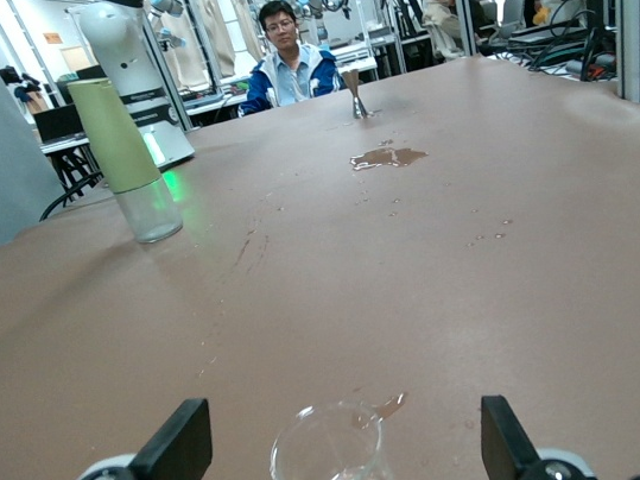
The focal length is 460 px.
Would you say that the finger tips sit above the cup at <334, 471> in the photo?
yes

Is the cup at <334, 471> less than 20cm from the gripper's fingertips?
yes

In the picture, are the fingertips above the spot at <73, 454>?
yes

